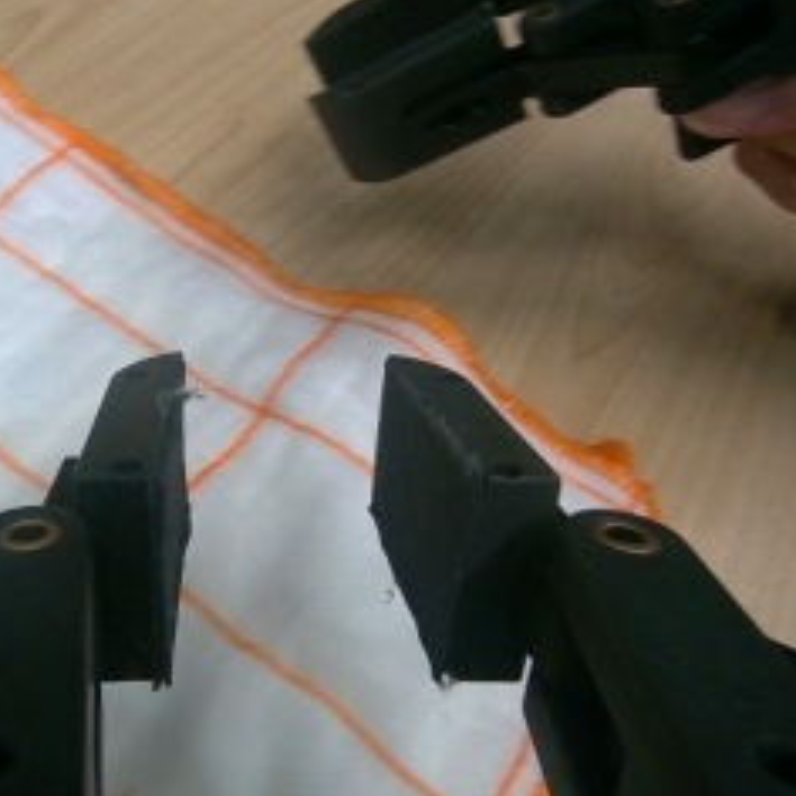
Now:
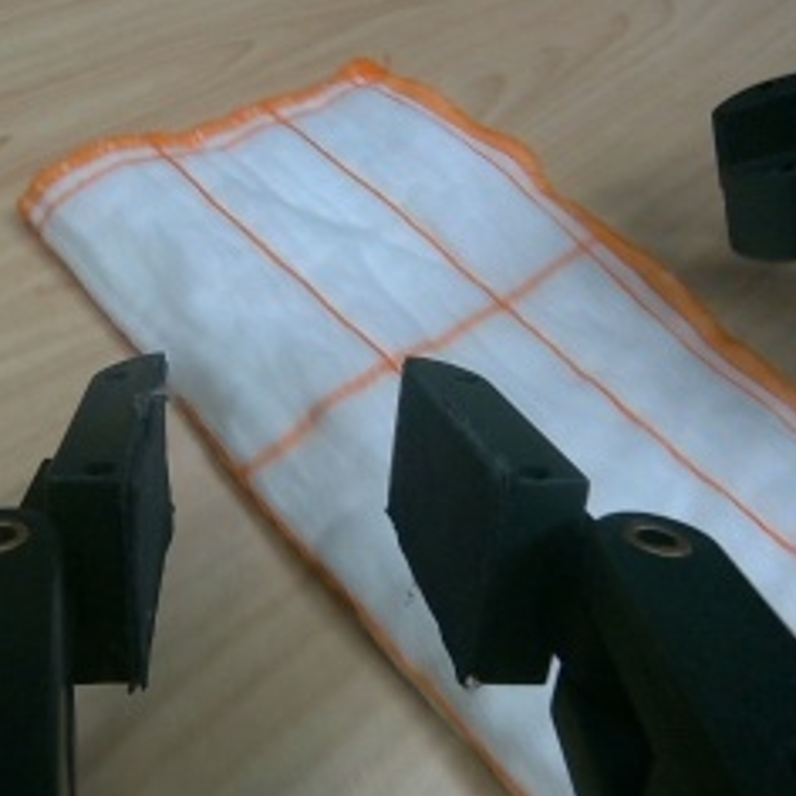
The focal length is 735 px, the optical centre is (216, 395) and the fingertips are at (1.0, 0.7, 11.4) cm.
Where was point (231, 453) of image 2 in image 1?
out of view
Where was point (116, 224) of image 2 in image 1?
out of view
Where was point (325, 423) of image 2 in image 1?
out of view
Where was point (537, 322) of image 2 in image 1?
[5, 233]
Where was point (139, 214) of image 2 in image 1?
out of view
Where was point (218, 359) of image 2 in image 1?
out of view
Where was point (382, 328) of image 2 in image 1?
out of view
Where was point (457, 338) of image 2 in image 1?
out of view
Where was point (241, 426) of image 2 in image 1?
out of view
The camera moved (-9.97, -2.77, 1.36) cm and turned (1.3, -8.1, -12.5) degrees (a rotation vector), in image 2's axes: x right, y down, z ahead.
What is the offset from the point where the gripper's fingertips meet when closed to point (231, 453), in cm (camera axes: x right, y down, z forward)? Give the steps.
Match in image 1: out of view, so can't triangulate
Depth ≈ 16.1 cm
Right of the camera = (x - centre x) * depth / focal length = (231 - 216) * 16.1 / 735 = 0.3 cm
Down from the camera = (y - centre y) * depth / focal length = (453 - 395) * 16.1 / 735 = 1.3 cm
Offset = (right, down, depth) - fingertips = (0.3, 1.3, 16.1) - (1.0, 0.7, 11.4) = (-0.7, 0.6, 4.7) cm
Between the fingers? no
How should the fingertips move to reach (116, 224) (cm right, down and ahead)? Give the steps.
Match in image 1: out of view, so can't triangulate
Depth ≈ 18.3 cm
Right of the camera = (x - centre x) * depth / focal length = (116 - 216) * 18.3 / 735 = -2.5 cm
Down from the camera = (y - centre y) * depth / focal length = (224 - 395) * 18.3 / 735 = -4.3 cm
Offset = (right, down, depth) - fingertips = (-2.5, -4.3, 18.3) - (1.0, 0.7, 11.4) = (-3.5, -5.0, 6.9) cm
Between the fingers? no
